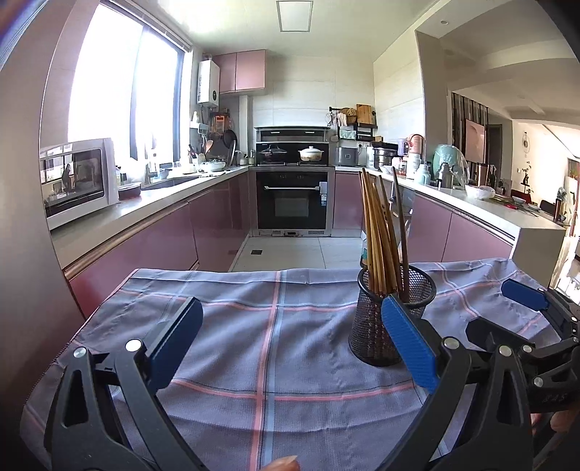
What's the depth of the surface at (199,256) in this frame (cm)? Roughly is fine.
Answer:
Roughly 112 centimeters from the viewpoint.
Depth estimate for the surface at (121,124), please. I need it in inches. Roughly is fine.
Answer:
Close to 43 inches.
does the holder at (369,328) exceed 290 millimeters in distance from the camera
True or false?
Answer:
false
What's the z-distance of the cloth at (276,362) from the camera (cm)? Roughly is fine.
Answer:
22 centimeters.
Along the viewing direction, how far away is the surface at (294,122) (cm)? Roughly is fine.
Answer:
I'd say 257 centimeters.
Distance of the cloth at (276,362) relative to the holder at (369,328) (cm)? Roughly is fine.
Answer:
Around 11 centimeters, point to point.
